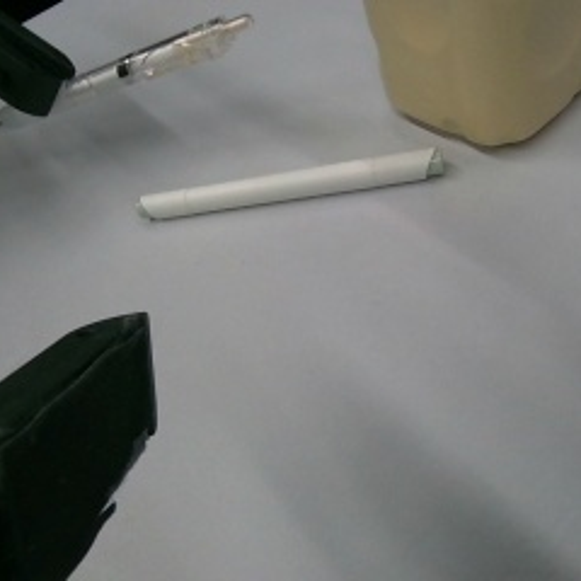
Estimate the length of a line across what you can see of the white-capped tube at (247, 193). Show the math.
Physical size ≈ 14.5 cm
Endpoints: (139, 211), (442, 161)
Apparent size = √((442 - 139)² + (211 - 161)²) = 307 px
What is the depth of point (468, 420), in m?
0.16
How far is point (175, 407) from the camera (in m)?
0.19
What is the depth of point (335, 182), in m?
0.23
